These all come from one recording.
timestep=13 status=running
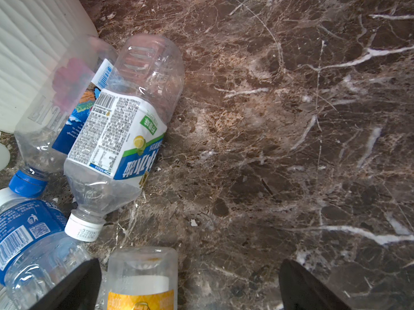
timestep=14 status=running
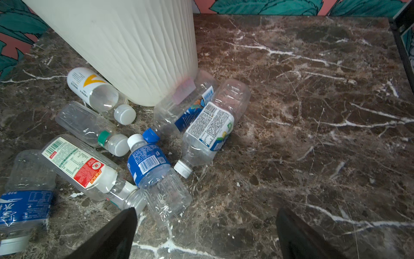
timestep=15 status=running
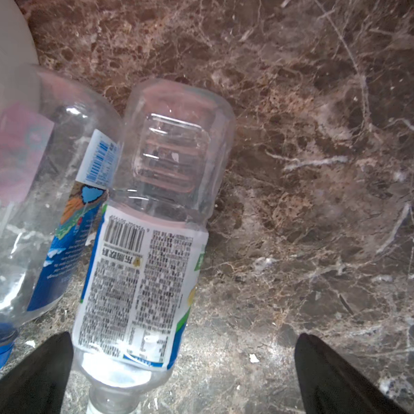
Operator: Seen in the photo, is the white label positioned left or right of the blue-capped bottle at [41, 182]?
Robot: right
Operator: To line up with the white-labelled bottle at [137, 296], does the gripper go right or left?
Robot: left
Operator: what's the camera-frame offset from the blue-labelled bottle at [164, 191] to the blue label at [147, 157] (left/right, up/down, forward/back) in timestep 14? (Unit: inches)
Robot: 1.4 left, 1.8 up and 0.7 forward
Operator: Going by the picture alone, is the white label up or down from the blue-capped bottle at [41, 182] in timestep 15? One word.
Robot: down
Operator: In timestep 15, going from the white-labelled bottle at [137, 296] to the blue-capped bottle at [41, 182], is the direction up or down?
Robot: up
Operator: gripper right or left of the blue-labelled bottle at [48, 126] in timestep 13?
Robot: right
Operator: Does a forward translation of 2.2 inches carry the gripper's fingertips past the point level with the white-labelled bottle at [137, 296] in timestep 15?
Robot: Yes
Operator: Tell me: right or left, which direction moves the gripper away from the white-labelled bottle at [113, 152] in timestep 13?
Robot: right
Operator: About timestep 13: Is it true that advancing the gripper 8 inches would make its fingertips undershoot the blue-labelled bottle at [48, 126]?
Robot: No
